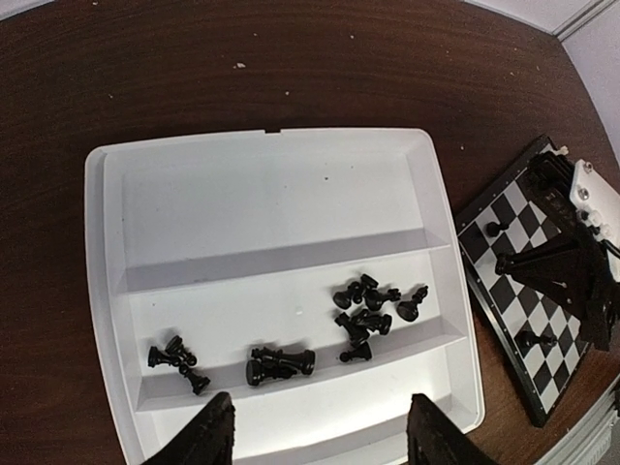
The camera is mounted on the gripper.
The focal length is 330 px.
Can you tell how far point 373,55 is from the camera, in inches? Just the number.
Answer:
12.8
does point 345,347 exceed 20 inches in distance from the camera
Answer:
No.
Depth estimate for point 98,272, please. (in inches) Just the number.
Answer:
7.0
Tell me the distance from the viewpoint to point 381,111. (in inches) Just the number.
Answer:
12.2
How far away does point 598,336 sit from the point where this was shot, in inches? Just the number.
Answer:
6.7
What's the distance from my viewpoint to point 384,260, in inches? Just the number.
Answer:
10.8
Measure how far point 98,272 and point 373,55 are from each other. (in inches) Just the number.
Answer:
13.5
